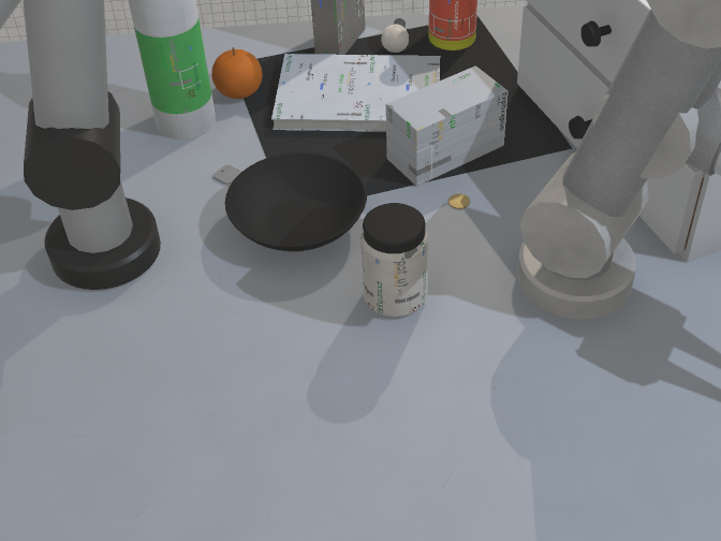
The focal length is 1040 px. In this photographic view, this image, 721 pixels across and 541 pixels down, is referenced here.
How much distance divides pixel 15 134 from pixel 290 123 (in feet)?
1.147

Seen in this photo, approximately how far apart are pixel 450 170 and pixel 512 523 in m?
0.483

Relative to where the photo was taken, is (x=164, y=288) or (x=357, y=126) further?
(x=357, y=126)

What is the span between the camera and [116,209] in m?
1.108

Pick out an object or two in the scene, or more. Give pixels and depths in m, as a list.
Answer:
- bowl [296,201]: 1.220 m
- book [347,89]: 1.347 m
- jar [394,259]: 1.027 m
- key [226,174]: 1.261 m

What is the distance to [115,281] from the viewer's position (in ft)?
3.707

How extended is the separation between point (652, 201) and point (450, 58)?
1.337 ft

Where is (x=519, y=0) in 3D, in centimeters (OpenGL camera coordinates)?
(27.0, 45.7, -174.5)

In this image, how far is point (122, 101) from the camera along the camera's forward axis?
1.377 metres

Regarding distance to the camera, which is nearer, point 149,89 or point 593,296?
point 593,296

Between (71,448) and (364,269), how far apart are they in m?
0.333

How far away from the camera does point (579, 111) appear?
1.226 metres

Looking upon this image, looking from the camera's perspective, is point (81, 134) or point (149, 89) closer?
point (81, 134)

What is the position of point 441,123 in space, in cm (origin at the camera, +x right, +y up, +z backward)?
(9.3, 16.9, -119.3)

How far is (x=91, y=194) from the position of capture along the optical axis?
3.455 feet

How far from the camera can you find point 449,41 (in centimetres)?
142.3

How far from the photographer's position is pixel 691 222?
1.106 meters

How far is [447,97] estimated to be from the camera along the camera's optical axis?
1.218 m
